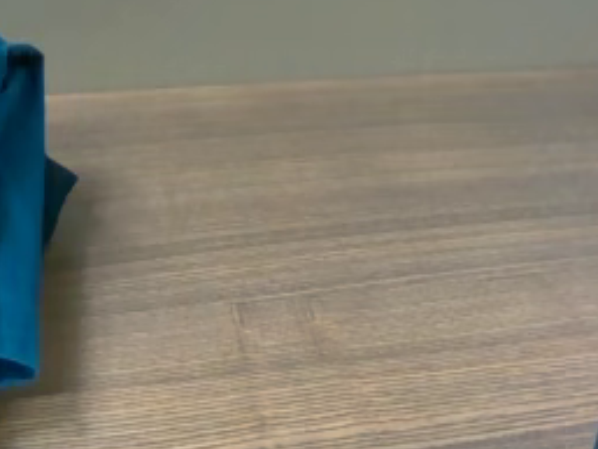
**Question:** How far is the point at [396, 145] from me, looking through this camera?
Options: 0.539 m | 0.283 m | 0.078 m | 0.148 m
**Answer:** 0.539 m

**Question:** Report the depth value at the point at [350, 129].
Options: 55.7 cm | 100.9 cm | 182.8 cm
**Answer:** 55.7 cm

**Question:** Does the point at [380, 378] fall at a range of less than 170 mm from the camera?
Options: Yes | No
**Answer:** No

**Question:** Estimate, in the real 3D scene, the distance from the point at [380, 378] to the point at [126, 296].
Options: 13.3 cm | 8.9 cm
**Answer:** 13.3 cm

